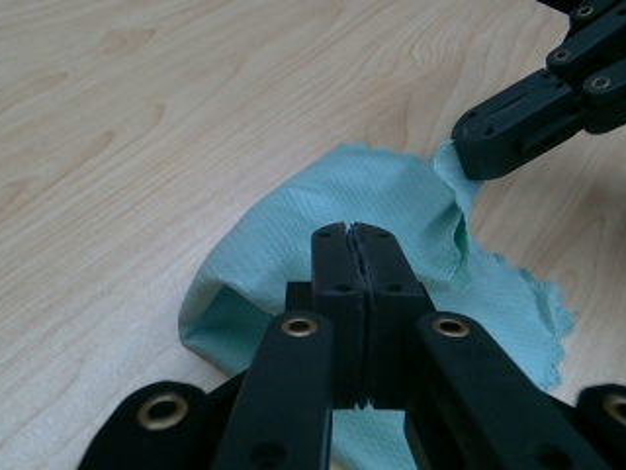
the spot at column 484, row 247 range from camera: 213 millimeters
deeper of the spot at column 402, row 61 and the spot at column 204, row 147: The spot at column 402, row 61
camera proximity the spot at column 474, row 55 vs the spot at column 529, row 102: The spot at column 529, row 102
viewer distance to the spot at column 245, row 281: 102 millimeters
